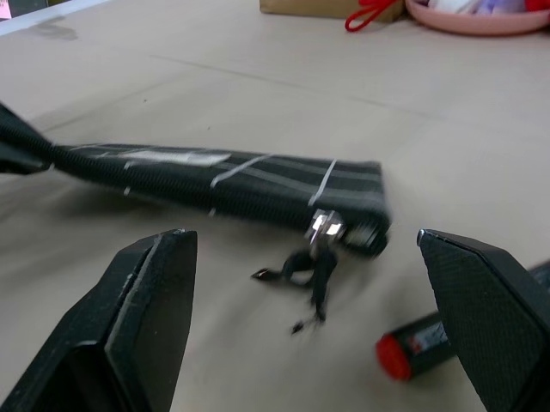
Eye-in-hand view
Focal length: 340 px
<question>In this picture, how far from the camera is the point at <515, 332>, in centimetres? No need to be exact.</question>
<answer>6 cm</answer>
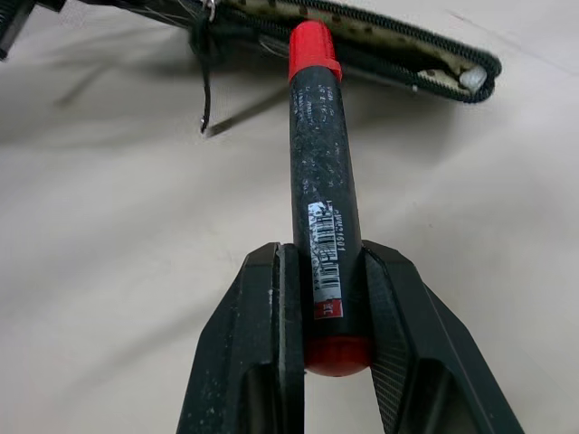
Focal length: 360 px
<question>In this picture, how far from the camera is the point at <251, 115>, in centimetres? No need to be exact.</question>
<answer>23 cm</answer>
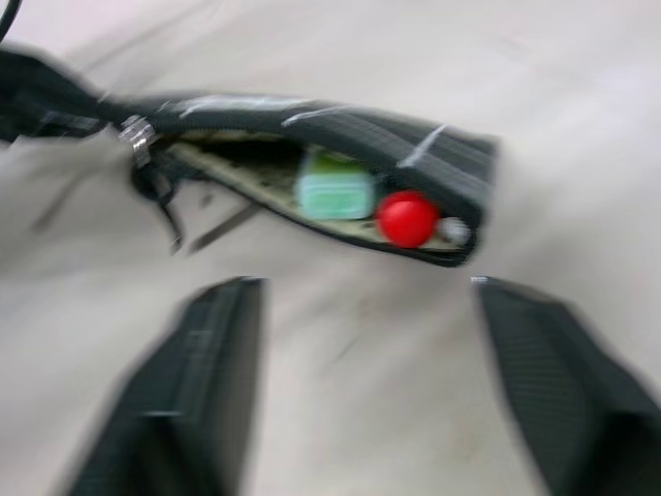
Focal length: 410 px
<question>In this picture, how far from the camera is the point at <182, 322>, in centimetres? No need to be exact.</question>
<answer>7 cm</answer>
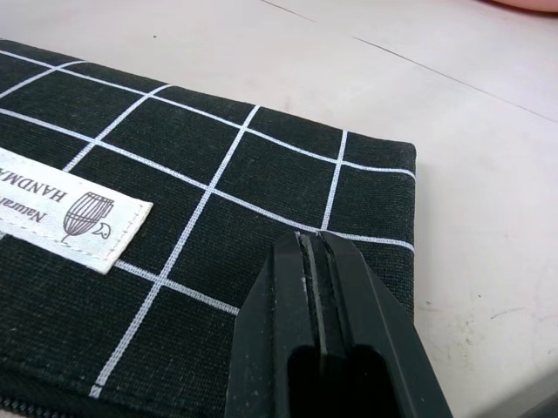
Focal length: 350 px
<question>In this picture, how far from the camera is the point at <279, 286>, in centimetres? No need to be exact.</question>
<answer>7 cm</answer>
